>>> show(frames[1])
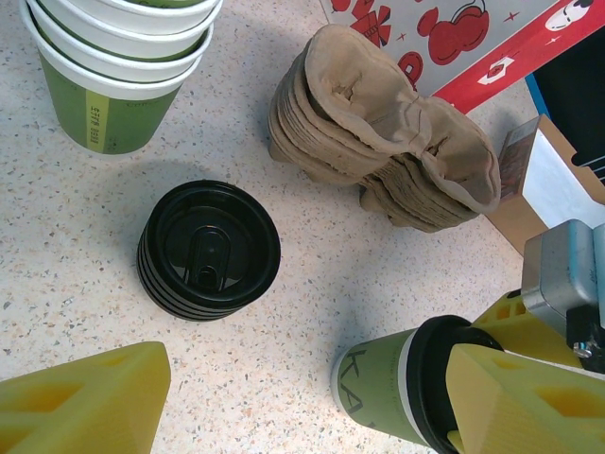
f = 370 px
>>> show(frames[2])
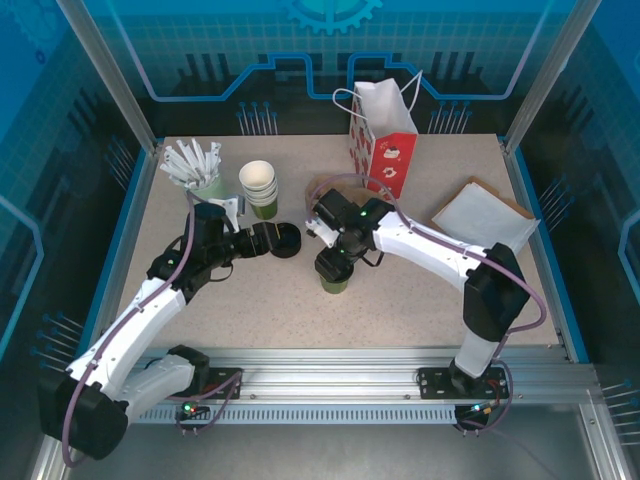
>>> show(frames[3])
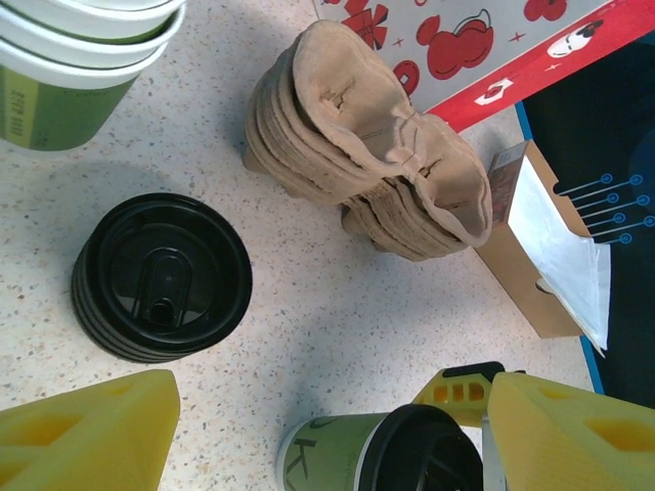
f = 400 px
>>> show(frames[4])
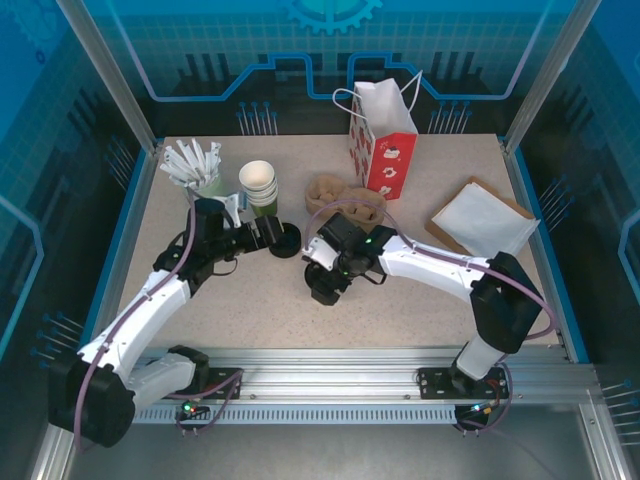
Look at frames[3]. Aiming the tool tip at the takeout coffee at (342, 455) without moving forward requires 6 mm right and 136 mm down.
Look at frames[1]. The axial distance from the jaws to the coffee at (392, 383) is 95 mm.
